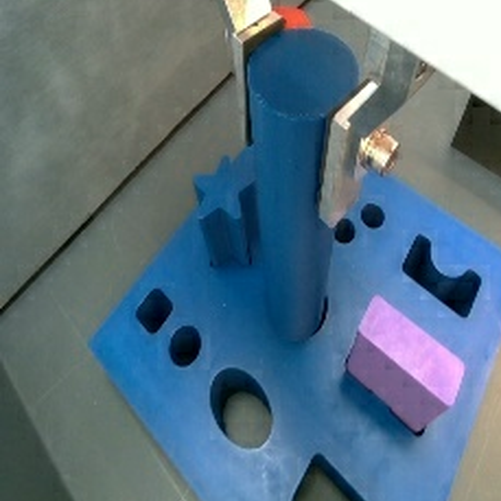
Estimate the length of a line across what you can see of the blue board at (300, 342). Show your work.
Physical span ≈ 28.1 cm
Opposite edges: (92, 342), (499, 342)
Span in the image = 499 − 92 = 407 px
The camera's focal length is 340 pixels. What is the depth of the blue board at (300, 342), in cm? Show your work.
Depth = focal length × physical span / span in the image = 340 × 28.1 / 407 = 23.5 cm
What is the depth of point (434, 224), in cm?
26.8
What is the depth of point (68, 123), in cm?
33.2
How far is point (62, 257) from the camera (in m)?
0.333
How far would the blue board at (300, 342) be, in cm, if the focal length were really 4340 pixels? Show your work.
Depth = focal length × physical span / span in the image = 4340 × 28.1 / 407 = 299.6 cm
